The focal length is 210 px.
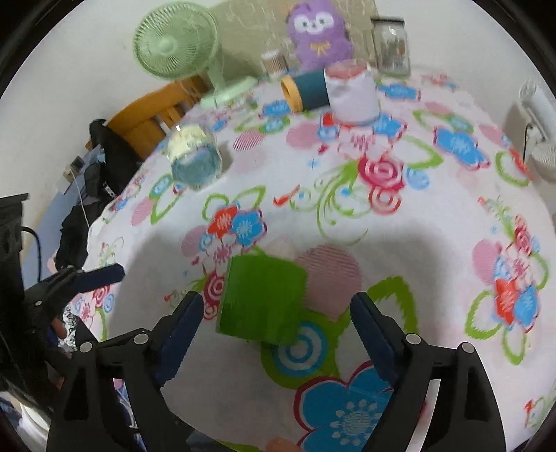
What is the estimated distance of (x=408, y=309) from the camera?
0.116 meters

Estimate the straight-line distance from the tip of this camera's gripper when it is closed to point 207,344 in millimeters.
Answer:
74

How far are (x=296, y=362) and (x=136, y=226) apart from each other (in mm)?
286

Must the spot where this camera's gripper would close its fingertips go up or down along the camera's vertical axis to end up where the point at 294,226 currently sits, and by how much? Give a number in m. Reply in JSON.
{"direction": "up", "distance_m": 0.046}

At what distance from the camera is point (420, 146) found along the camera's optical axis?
182 millimetres

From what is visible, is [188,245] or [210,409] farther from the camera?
[188,245]

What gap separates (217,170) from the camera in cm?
24.9

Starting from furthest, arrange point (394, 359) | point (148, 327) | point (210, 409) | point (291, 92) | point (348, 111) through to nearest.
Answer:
1. point (291, 92)
2. point (348, 111)
3. point (148, 327)
4. point (210, 409)
5. point (394, 359)

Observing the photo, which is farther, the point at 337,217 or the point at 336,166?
the point at 336,166

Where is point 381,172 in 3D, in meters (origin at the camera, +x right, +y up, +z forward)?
(0.099, 0.062, 0.180)

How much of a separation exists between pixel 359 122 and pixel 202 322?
0.916 feet

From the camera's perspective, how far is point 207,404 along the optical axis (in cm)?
11.8

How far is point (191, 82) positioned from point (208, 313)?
679 millimetres

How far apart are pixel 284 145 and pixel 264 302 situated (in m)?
0.199

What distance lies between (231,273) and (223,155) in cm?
21.4

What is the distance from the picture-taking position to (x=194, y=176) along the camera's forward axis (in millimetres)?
239

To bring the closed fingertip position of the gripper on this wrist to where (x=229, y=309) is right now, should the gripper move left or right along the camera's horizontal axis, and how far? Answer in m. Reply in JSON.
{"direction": "left", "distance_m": 0.029}

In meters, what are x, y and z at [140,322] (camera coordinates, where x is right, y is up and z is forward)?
(-0.140, -0.087, 0.176)

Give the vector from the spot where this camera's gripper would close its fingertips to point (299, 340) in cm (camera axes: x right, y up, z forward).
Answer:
(1.4, -3.1, 0.1)

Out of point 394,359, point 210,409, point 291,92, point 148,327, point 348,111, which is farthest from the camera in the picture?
point 291,92

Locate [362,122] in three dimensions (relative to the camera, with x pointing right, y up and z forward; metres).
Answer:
(0.108, 0.145, 0.226)

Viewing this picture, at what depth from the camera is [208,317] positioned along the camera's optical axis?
0.159m

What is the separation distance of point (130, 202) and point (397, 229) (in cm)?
41.1

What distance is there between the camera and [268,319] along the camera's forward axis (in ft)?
0.385

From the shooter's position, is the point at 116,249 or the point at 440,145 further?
the point at 116,249

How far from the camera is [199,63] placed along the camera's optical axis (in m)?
0.335

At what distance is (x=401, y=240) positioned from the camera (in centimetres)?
14.2
